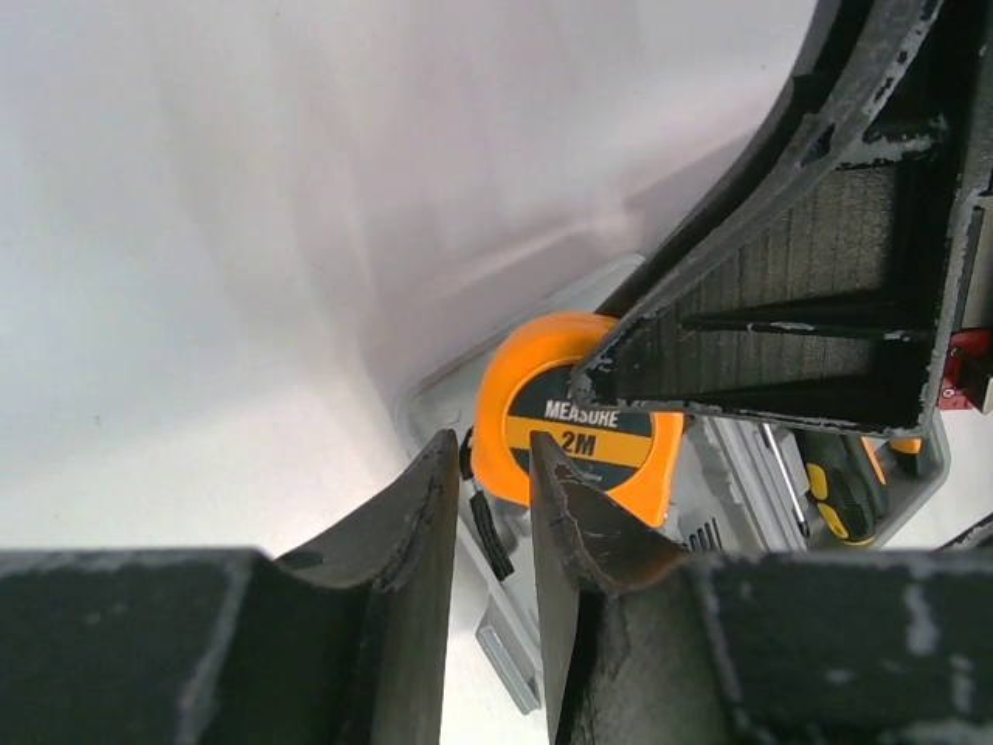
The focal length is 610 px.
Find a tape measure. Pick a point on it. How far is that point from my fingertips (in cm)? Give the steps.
Where the fingertips would meet: at (492, 449), depth ≈ 14.9 cm
Tape measure: at (626, 450), depth ≈ 16.8 cm
Forward = object depth - fingertip depth = 16.8 - 14.9 = 1.9 cm
Right of the fingertips ≈ 3.7 cm
Down from the fingertips ≈ 0.3 cm
Total distance = √(forward² + right² + down²) = √(1.9² + 3.7² + 0.3²) = 4.2 cm
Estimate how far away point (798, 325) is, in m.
0.13
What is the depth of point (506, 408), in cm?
17.1
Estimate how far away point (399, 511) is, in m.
0.09
